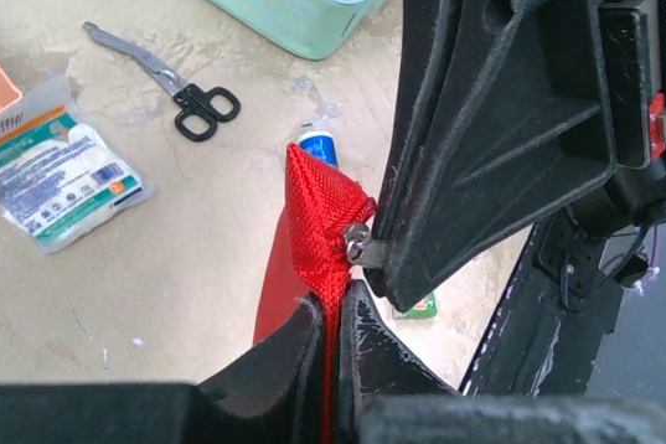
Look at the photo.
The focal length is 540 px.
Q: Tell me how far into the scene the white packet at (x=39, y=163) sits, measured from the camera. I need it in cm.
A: From where the picture was taken, the white packet at (x=39, y=163) is about 38.2 centimeters away.
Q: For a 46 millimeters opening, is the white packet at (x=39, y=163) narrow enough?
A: no
